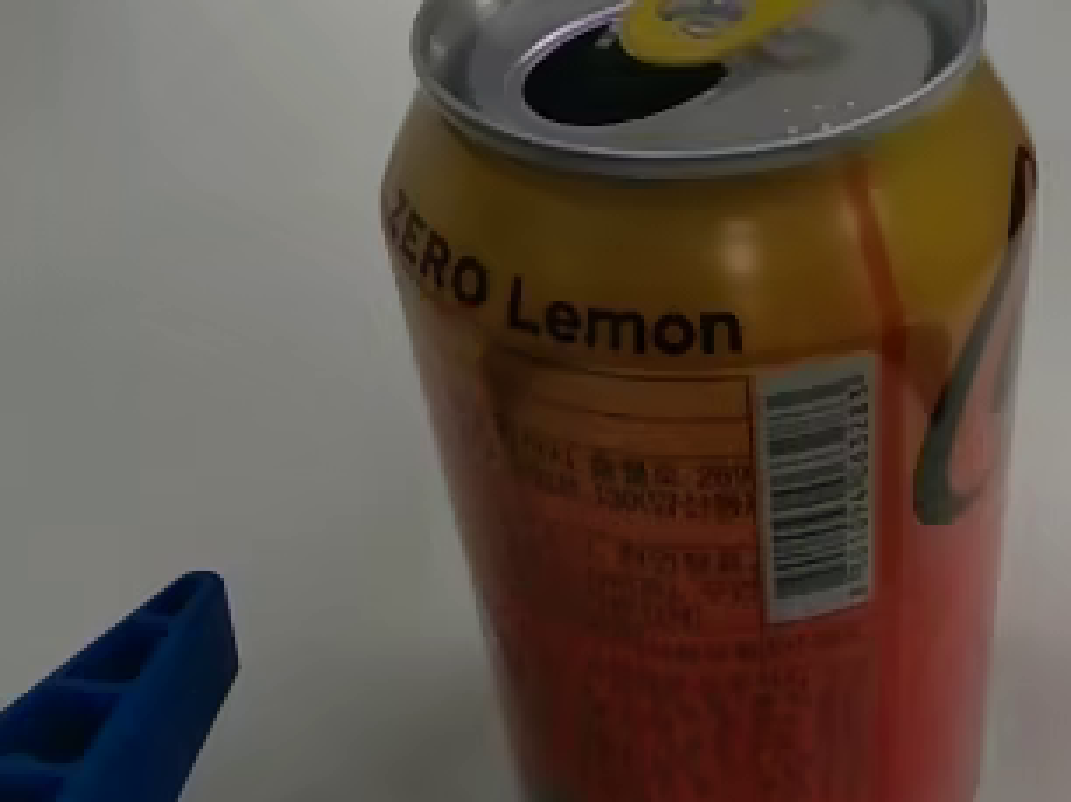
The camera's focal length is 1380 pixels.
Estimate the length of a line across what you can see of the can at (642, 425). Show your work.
Actual size ≈ 5.9 cm
Opposite edges: (435, 425), (1009, 425)
Apparent size = 1009 − 435 = 574 px
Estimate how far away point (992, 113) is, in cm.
13.1
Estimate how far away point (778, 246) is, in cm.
11.5
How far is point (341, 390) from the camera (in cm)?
26.9
